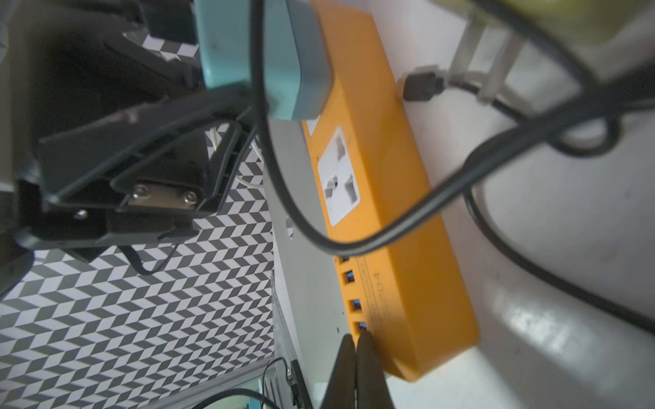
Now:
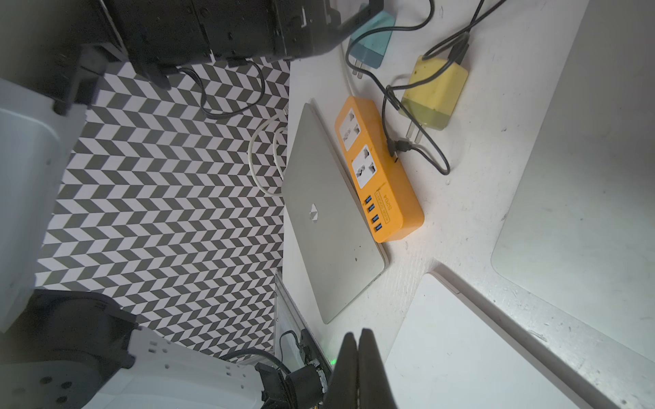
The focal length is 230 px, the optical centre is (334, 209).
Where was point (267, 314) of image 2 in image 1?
[265, 320]
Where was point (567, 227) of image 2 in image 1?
out of view
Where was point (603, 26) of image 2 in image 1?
out of view
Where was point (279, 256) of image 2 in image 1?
[274, 257]
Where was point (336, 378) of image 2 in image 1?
on the gripper
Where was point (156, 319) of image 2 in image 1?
[130, 334]
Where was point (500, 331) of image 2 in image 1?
out of view
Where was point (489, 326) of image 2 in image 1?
out of view
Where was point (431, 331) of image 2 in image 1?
out of view
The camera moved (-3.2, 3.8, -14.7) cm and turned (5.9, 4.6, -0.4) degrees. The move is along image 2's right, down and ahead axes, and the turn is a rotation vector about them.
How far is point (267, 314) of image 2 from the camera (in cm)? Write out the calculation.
Same point in image 1: (265, 320)
Lens distortion: small, but non-square pixels can throw off triangulation
Estimated depth ≈ 75.3 cm
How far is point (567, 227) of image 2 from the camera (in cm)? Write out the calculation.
Same point in image 1: out of view, so can't triangulate
Estimated depth ≈ 12.9 cm
